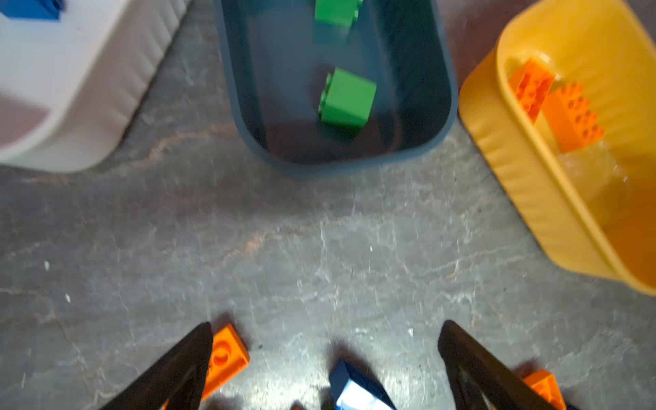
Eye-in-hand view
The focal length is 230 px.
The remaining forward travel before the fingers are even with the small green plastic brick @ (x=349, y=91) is 15 cm.
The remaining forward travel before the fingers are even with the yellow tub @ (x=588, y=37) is 21 cm.
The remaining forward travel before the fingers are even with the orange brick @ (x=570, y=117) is 19 cm.
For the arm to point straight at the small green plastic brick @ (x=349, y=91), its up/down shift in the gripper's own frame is 8 cm up.
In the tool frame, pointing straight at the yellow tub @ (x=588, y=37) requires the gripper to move up.
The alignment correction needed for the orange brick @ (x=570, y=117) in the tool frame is 26 cm to the right and 5 cm up.
